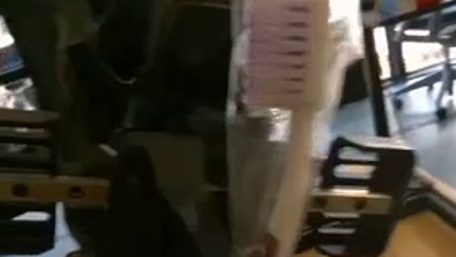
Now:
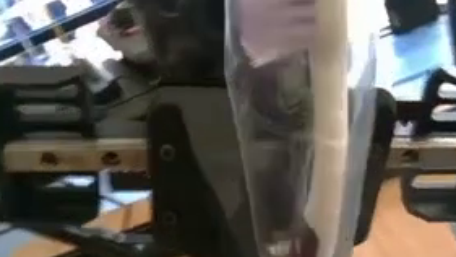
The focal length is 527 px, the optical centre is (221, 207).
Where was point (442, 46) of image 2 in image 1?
[368, 121]
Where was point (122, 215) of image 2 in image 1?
out of view
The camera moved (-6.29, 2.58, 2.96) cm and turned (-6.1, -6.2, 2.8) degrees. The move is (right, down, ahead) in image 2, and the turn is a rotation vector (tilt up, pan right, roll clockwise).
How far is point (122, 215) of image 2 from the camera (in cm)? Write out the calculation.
In image 1: out of view, so can't triangulate
Depth ≈ 75.0 cm
